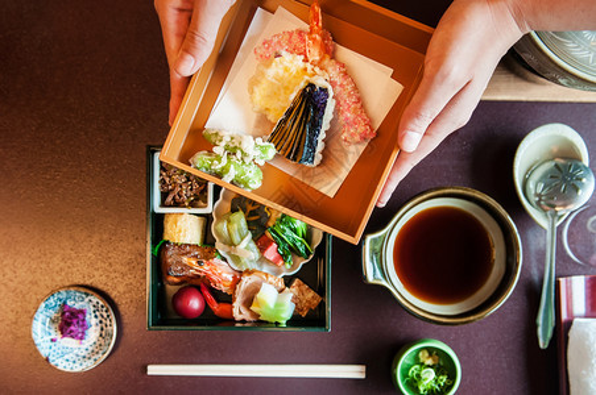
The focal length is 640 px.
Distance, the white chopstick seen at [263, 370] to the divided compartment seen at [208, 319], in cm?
I get 8.0 cm.

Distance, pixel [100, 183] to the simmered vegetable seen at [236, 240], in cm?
I get 16.4 cm.

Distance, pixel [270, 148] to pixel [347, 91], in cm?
I get 8.9 cm.

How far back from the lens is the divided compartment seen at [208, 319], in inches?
Around 26.4 in.

